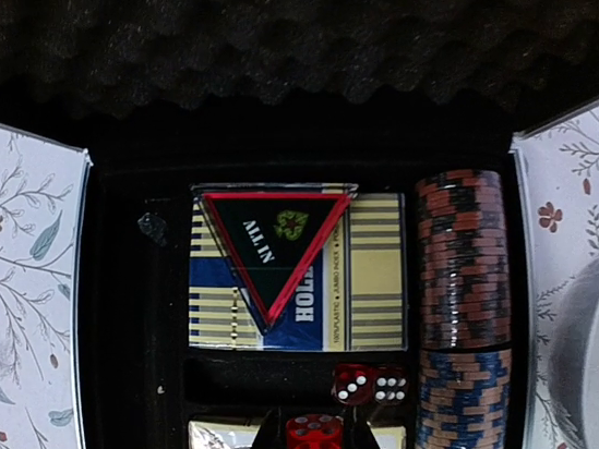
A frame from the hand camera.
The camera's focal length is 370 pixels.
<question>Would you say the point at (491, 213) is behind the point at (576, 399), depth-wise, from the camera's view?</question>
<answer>Yes.</answer>
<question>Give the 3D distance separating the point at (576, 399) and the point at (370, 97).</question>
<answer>139 millimeters.</answer>
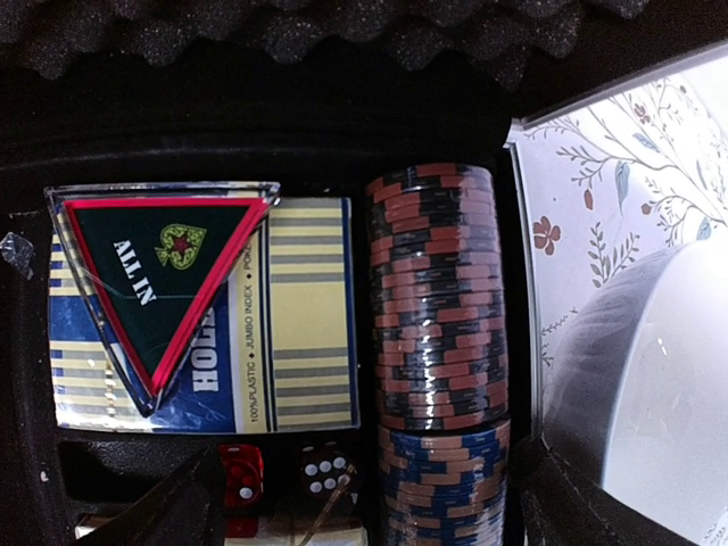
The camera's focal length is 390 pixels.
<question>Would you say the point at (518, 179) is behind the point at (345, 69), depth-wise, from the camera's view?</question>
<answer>Yes.</answer>
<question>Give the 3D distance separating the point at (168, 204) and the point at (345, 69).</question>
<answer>59 millimeters.</answer>
